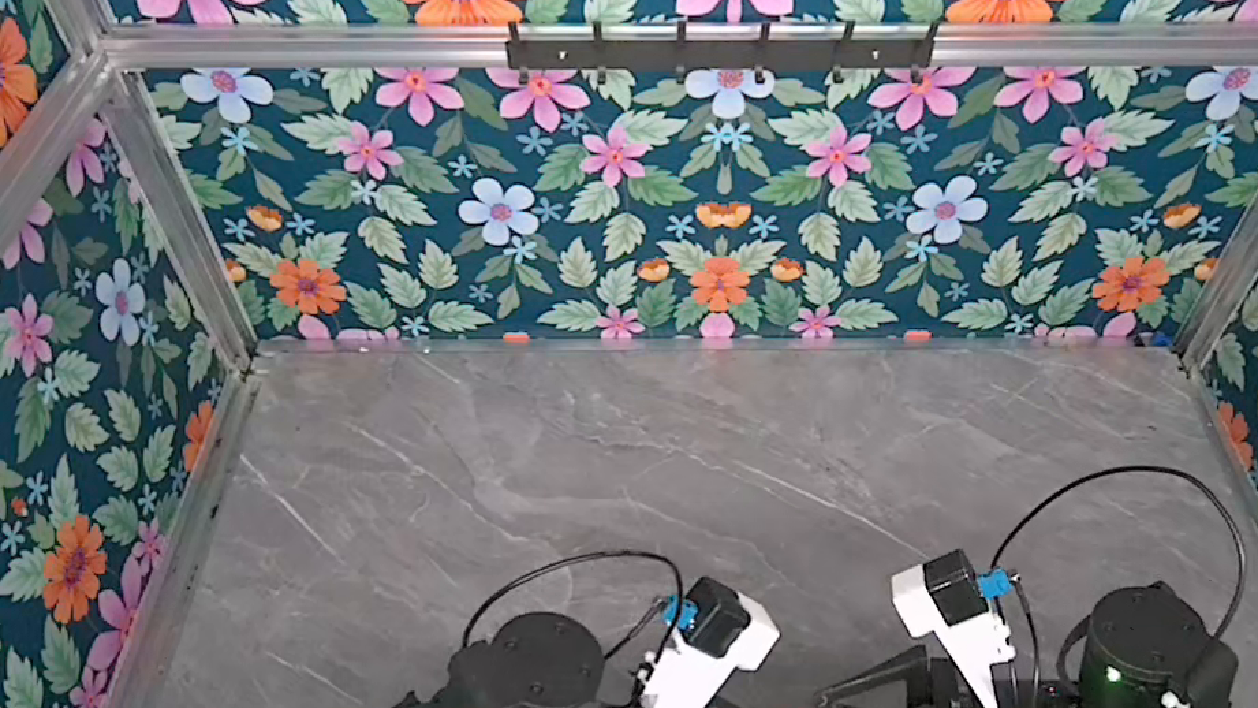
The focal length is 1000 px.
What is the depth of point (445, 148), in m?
1.059
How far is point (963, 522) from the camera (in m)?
1.084
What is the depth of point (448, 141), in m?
1.050
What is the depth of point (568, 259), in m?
1.180
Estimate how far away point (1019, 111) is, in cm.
103.2
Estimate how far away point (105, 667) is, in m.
1.003
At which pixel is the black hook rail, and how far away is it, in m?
(764, 52), 0.933 m
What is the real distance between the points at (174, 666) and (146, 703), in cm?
4.1
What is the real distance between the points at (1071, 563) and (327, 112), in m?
0.895
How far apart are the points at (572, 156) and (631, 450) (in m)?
0.327
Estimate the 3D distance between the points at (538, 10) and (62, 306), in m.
0.526
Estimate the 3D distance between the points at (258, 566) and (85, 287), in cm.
32.0
